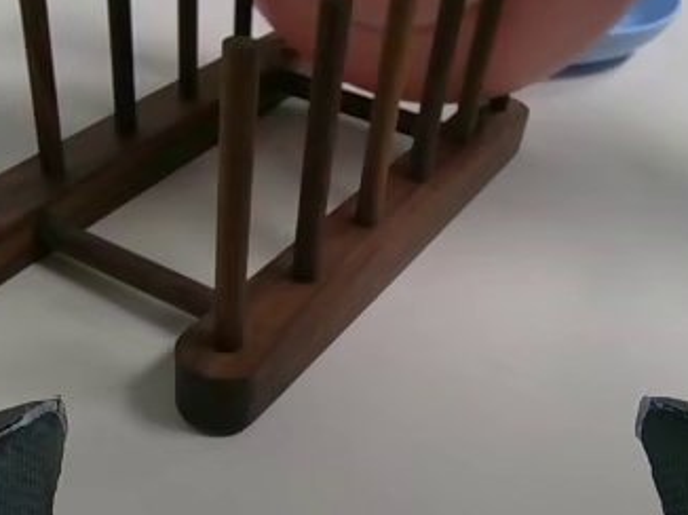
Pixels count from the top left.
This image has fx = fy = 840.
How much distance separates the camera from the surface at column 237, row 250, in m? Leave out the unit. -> 0.192
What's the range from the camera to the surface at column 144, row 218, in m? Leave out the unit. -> 0.286
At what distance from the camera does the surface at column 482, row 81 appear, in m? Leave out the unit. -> 0.311
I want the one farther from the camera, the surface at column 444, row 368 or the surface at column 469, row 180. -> surface at column 469, row 180
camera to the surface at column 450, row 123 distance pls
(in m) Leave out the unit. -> 0.319
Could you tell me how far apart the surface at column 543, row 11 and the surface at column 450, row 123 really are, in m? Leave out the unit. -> 0.048
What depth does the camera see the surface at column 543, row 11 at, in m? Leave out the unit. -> 0.304
